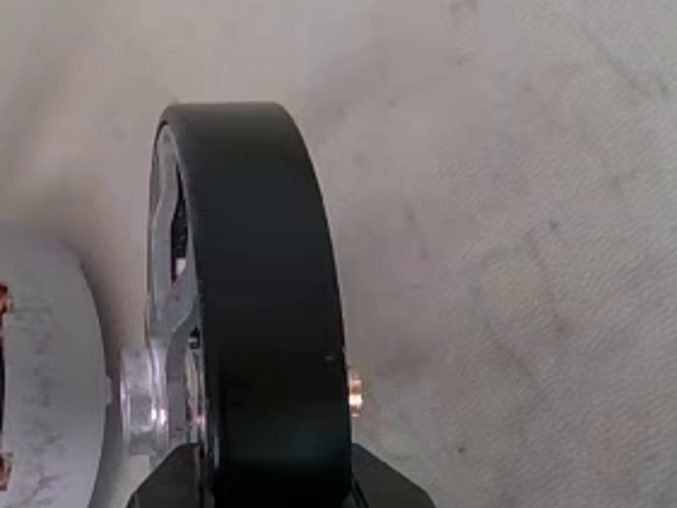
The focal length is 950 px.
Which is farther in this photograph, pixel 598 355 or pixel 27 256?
pixel 27 256

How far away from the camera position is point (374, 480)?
0.283ft

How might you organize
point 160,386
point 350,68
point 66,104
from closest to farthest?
point 160,386 < point 350,68 < point 66,104

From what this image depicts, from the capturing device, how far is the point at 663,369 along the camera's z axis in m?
0.13

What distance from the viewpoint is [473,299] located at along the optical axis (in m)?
0.15

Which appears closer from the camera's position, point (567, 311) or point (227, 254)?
point (227, 254)

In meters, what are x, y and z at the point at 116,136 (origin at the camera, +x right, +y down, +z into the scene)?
(-0.052, -0.028, 0.222)

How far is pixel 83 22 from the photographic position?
240 millimetres

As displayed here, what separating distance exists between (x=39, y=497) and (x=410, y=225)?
95 millimetres

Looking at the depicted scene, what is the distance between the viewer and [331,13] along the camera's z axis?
18.0 centimetres

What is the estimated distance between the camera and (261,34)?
0.630 ft

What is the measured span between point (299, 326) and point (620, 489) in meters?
0.06

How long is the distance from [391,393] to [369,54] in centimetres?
5.9

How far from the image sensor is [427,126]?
0.528 ft

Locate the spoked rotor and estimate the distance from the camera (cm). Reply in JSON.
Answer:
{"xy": [246, 340], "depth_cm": 8.6}

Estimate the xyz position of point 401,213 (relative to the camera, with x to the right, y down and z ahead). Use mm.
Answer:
(10, -6, 161)

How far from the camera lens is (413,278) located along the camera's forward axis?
15.7cm
